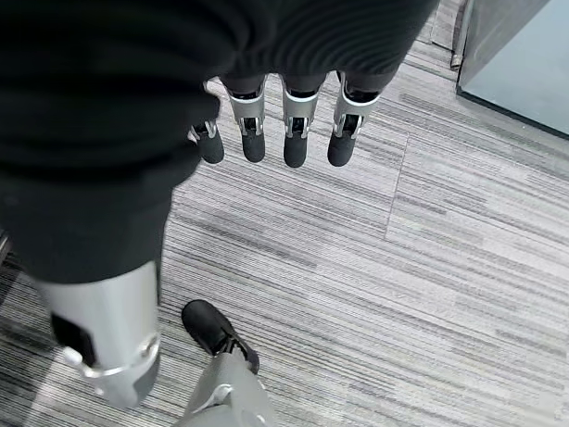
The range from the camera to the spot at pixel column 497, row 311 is 62.1 centimetres.
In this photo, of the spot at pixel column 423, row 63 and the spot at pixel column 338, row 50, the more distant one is the spot at pixel column 423, row 63.
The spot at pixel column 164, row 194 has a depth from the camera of 6.2 centimetres.
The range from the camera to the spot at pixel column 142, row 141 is 5.3 centimetres.
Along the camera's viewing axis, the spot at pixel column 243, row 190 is 63.3 centimetres out.
